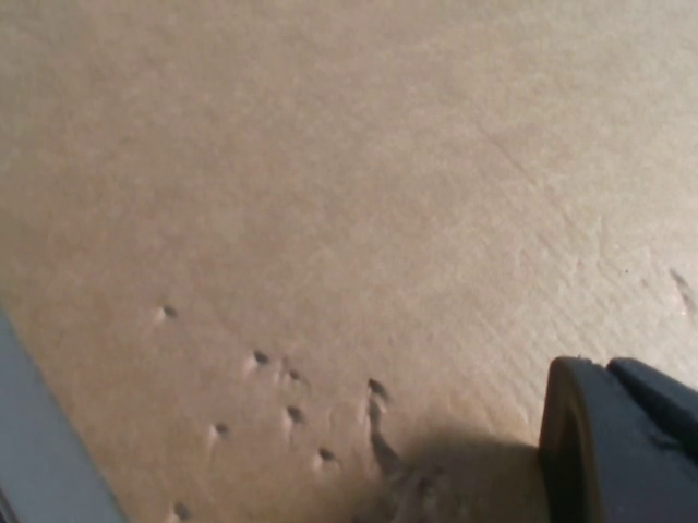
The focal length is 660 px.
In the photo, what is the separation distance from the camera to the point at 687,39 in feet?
0.853

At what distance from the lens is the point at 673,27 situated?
0.263m

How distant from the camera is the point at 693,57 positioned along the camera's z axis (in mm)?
253

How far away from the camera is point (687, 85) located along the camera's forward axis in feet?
0.789
